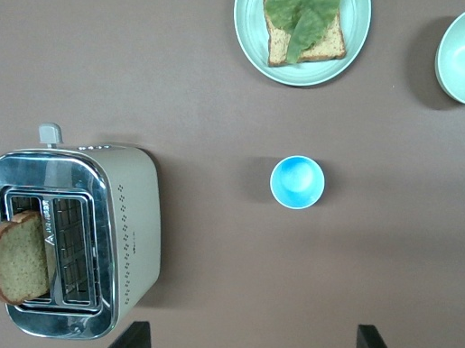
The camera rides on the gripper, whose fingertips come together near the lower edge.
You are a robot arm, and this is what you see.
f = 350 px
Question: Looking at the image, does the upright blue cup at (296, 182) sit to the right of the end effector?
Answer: yes

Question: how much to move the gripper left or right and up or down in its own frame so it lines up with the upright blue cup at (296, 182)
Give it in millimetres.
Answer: 42 to the right / 73 up

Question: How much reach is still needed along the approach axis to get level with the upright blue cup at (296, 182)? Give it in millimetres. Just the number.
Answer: 417

